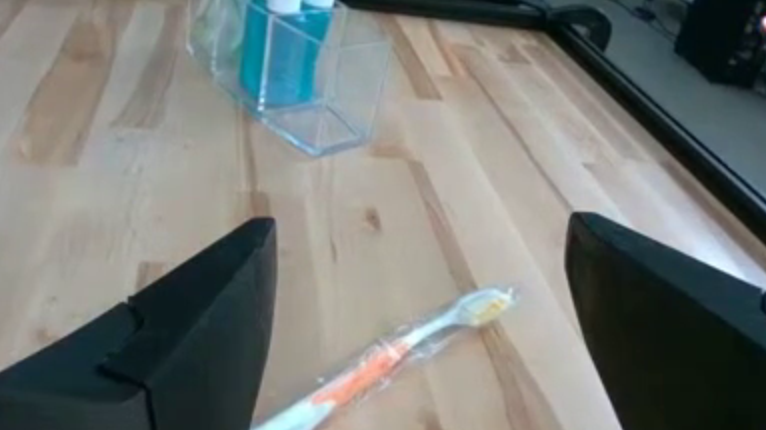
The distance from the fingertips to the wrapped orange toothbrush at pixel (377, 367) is 19.4 centimeters.
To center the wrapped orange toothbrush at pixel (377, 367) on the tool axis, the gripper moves 0.9 centimeters to the left and 13.8 centimeters down.
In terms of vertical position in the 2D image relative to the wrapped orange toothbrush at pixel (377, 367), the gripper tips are further up.
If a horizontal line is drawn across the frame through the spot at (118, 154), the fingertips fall below it.
